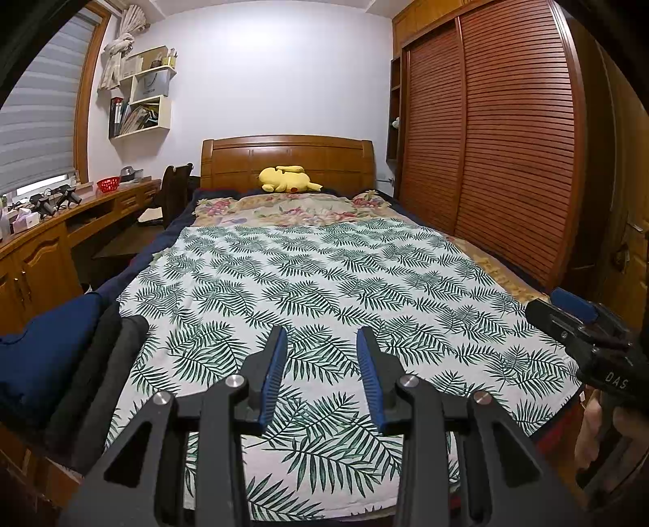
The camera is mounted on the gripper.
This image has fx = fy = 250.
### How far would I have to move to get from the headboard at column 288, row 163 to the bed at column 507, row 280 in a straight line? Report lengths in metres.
1.742

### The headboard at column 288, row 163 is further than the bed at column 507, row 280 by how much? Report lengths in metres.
1.209

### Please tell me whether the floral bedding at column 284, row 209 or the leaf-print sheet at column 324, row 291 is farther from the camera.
floral bedding

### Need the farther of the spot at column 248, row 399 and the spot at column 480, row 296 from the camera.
spot at column 480, row 296

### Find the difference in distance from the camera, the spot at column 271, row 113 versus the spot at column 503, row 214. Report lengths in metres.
0.918

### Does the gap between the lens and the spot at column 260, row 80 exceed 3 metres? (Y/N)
N

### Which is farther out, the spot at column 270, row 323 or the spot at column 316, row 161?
spot at column 316, row 161

